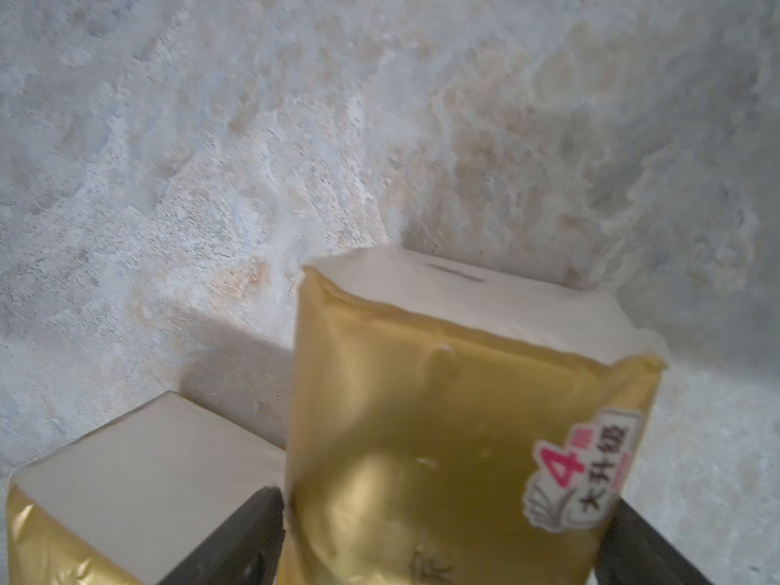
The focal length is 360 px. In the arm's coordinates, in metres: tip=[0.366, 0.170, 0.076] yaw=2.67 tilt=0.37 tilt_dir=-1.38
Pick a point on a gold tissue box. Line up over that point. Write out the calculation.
Gold tissue box: pixel (115, 505)
Where the gripper would land: (435, 505)
Error right in the image: about -0.121 m
Error up in the image: about -0.026 m
Image right, in the arm's axes = (cos(yaw), sin(yaw)) = (cos(2.67), sin(2.67)) = (-0.891, 0.454)
Image up, in the arm's axes = (-sin(yaw), cos(yaw)) = (-0.454, -0.891)
Move = error right * image right + error up * image up = -0.121 * (-0.891, 0.454) + (-0.026) * (-0.454, -0.891) = (0.120, -0.032) m
Goal = tip + move = (0.366, 0.170) + (0.120, -0.032) = (0.486, 0.138) m
Distance to move = sqrt(0.120^2 + (-0.032)^2) = 0.124 m
Lined up to begin with (within 0.02 m)? 0.124 >= 0.02, so no
